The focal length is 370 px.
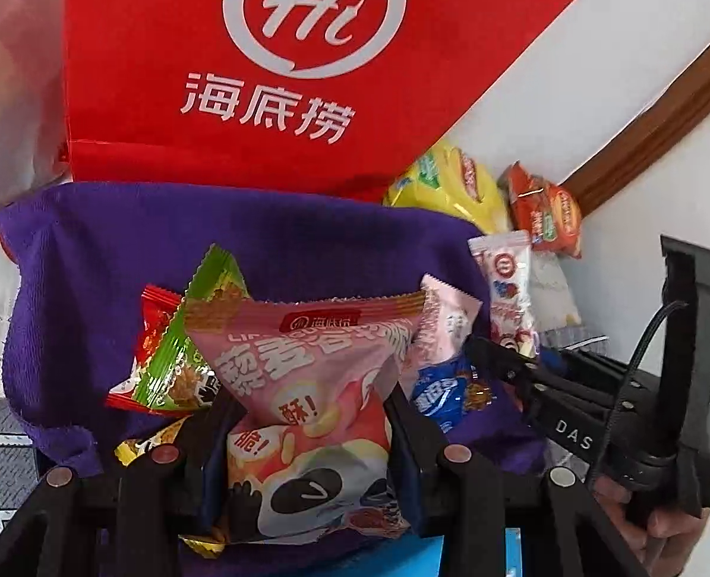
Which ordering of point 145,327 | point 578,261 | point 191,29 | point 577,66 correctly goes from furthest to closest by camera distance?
point 578,261 > point 577,66 > point 145,327 > point 191,29

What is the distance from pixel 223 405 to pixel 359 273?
0.185 meters

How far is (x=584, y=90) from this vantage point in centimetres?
35.6

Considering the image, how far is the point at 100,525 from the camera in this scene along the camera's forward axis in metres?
0.054

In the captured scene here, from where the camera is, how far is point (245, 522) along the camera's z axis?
0.071 metres

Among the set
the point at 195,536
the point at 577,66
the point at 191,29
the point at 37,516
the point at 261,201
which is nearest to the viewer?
the point at 37,516

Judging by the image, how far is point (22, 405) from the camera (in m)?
0.097

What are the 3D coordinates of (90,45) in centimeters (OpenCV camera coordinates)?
(-11.4, -11.2, 10.4)

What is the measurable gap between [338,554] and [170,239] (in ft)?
0.634

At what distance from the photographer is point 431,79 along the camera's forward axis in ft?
0.588

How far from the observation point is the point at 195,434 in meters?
0.079

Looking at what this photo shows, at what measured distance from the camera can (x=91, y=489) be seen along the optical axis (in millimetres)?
58

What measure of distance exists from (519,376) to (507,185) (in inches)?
15.30

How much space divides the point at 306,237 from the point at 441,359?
129 millimetres

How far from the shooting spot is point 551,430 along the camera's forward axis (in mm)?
143

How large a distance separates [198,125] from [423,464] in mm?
191

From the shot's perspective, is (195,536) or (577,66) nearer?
(195,536)

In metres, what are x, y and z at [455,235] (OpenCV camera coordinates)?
(0.089, -0.046, 0.311)

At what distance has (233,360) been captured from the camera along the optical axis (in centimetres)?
7.9

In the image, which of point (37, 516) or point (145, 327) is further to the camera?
point (145, 327)

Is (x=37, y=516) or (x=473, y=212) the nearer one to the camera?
(x=37, y=516)

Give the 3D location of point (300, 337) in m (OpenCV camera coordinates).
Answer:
(-0.013, 0.012, 0.084)

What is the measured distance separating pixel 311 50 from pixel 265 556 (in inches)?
9.43
